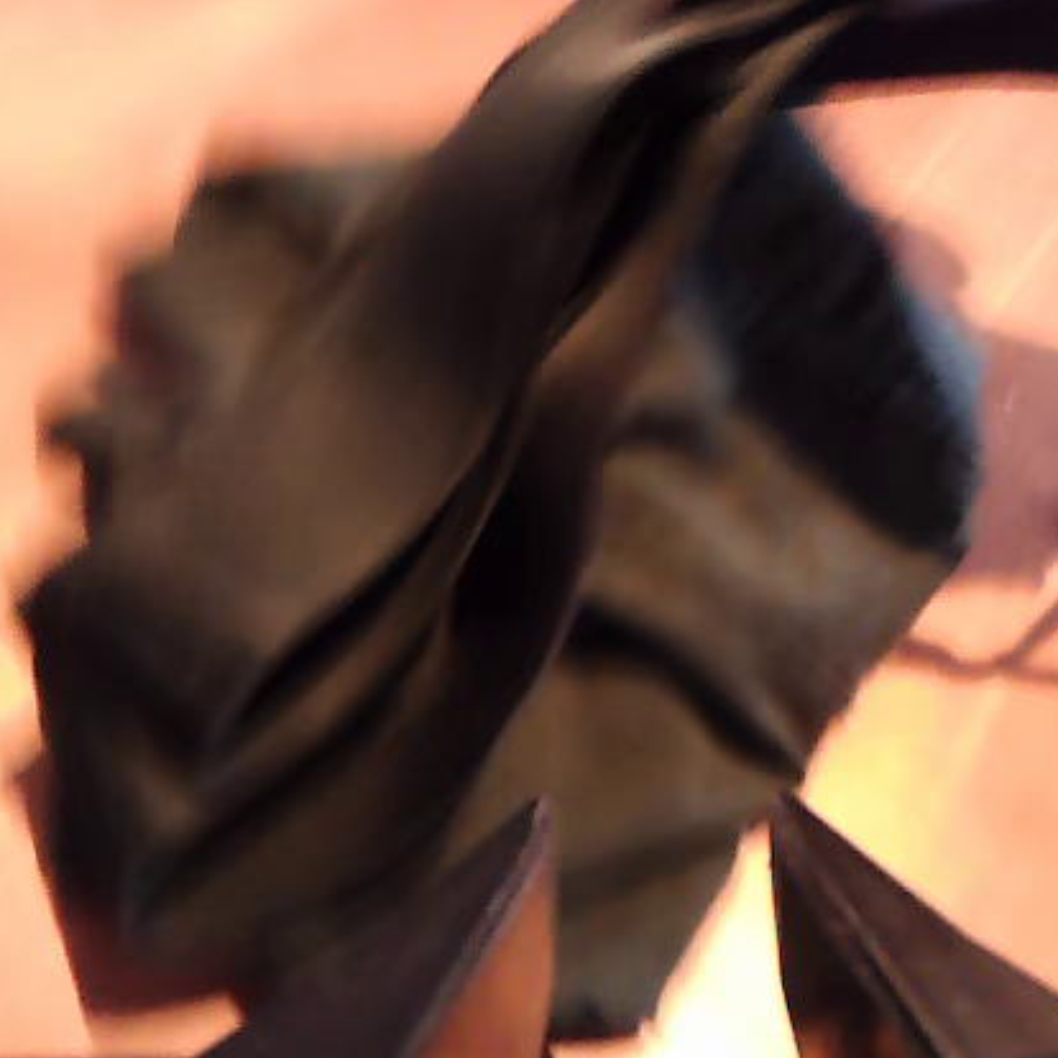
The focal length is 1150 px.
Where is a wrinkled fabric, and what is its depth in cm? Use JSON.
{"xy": [453, 604], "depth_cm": 20.1}
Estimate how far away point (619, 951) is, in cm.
19.7
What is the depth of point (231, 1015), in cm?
17.7
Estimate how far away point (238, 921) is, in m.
0.181
